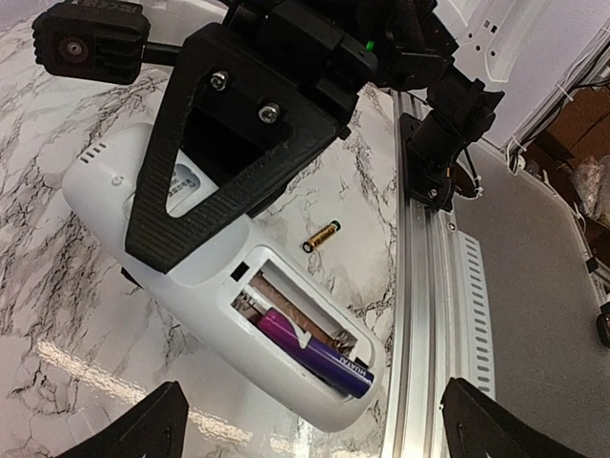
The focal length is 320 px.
**Question:** In standard image coordinates, where y grows downward, which of the gold battery at x=322, y=236 or the dark blue-purple battery at x=312, y=354 has the larger y value?
**Answer:** the dark blue-purple battery

**Question:** Suppose a cable pulls the dark blue-purple battery at x=312, y=354 and the gold battery at x=322, y=236 toward the lens at the same speed. Does the dark blue-purple battery at x=312, y=354 arrive first?
**Answer:** yes

